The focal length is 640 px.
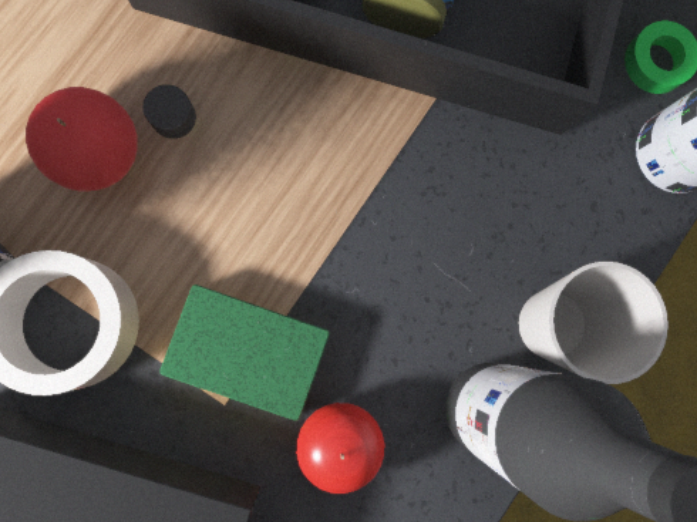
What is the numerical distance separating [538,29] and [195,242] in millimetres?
348

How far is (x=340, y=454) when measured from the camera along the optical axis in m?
0.455

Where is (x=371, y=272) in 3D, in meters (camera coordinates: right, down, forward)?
(0.020, 0.010, 0.533)

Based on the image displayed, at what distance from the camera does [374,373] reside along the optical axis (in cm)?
52.4

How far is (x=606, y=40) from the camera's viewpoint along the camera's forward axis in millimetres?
483

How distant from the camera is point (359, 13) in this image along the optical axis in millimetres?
553

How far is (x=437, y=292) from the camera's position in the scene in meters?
0.533

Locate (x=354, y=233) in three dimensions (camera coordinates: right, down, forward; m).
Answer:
(0.006, -0.022, 0.536)

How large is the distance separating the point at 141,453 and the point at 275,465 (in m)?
0.104

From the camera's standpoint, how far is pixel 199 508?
439 mm

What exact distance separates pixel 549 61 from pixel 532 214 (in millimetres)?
135

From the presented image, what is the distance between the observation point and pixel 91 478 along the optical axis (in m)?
0.438

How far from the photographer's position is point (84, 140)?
46.3cm
